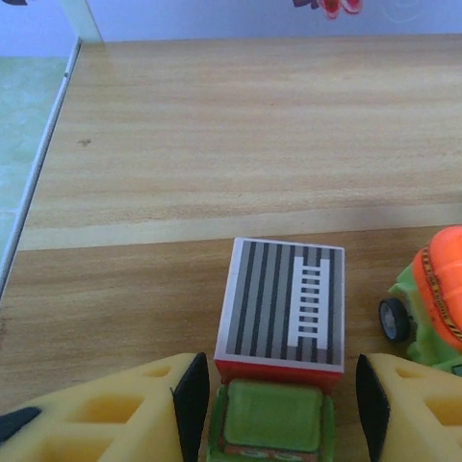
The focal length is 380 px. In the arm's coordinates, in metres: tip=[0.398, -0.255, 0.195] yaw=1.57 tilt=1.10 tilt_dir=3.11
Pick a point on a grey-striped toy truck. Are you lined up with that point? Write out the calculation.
Grey-striped toy truck: at (281, 303)
Spot straight below the gripper: (283, 348)
Offset right in the picture ≈ -0.002 m
Offset up in the picture ≈ 0.004 m
Picture right, in the arm's axes = (cos(yaw), sin(yaw)) = (cos(1.57), sin(1.57)) = (0.001, 1.000)
Picture up, in the arm's axes = (-sin(yaw), cos(yaw)) = (-1.000, 0.001)
Move = offset right × picture right + offset up × picture up = -0.002 × (0.001, 1.000) + 0.004 × (-1.000, 0.001) = (-0.004, -0.002) m
Goal = tip + move = (0.398, -0.255) + (-0.004, -0.002) = (0.394, -0.257) m
Distance to move = √((-0.004)² + (-0.002)²) = 0.004 m
Lined up (within 0.02 m)? 0.004 < 0.02, so yes
